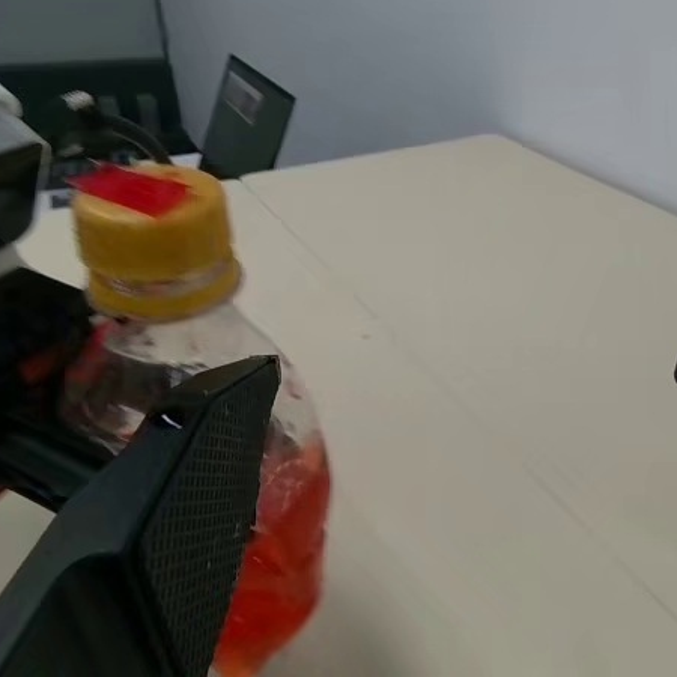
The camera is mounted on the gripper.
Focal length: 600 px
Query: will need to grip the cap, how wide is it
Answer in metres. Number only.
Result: 0.031
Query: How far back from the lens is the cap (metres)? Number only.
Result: 0.116
